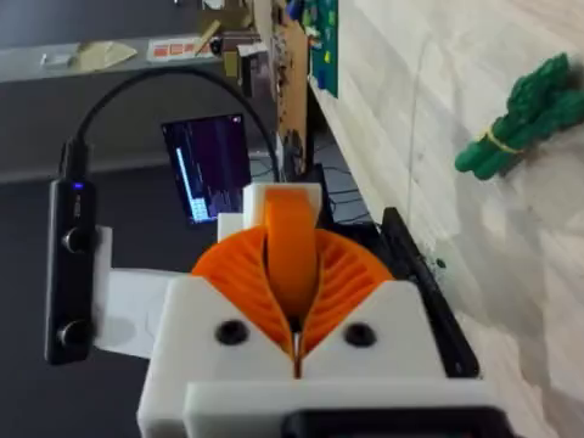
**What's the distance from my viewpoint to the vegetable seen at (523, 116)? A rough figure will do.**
0.2 m

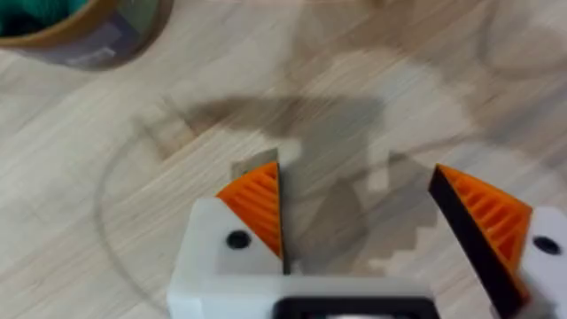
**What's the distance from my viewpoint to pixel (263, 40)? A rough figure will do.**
0.3 m

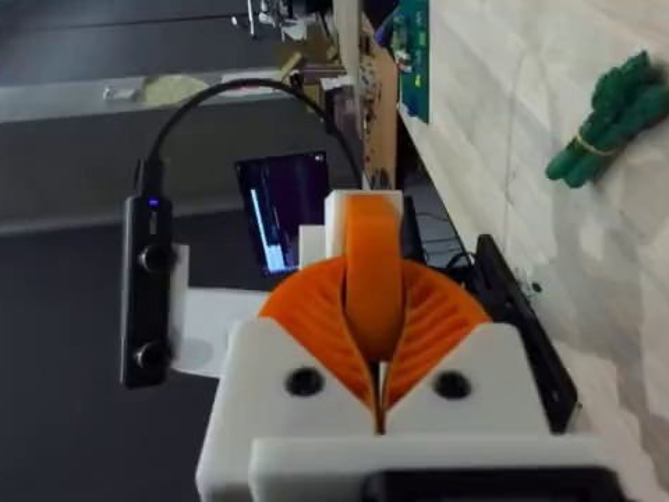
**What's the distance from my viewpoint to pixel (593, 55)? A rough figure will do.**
0.3 m

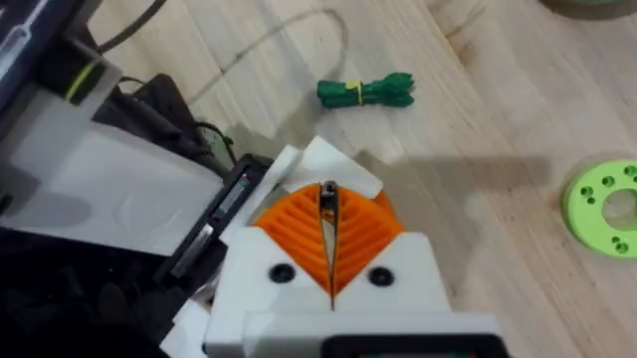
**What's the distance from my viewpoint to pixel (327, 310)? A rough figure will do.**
0.1 m

